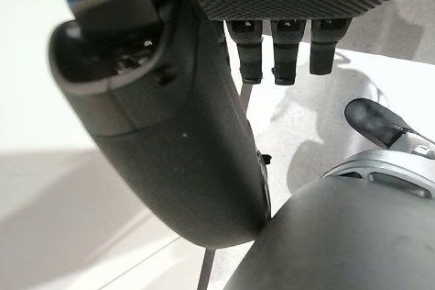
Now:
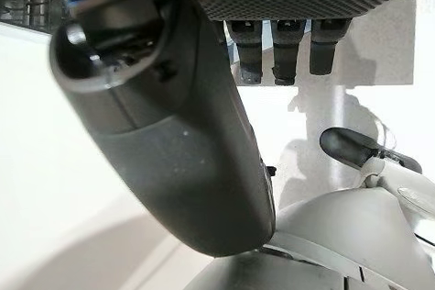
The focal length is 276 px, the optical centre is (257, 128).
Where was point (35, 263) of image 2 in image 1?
[46, 172]
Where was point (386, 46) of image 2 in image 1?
out of view
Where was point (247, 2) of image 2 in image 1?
on the gripper
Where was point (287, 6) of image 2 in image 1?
on the gripper
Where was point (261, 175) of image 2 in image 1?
on the gripper
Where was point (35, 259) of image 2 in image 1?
[46, 167]
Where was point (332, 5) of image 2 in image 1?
on the gripper
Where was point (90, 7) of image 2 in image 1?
on the gripper
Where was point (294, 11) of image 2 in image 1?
on the gripper
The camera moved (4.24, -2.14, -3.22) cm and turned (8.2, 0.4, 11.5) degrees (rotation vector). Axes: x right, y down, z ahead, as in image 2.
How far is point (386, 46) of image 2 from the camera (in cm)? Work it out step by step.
In image 1: out of view, so can't triangulate
Depth ≈ 63.6 cm
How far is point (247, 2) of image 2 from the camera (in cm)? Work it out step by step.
In image 1: it moves with the camera, so can't triangulate
Depth ≈ 7.3 cm
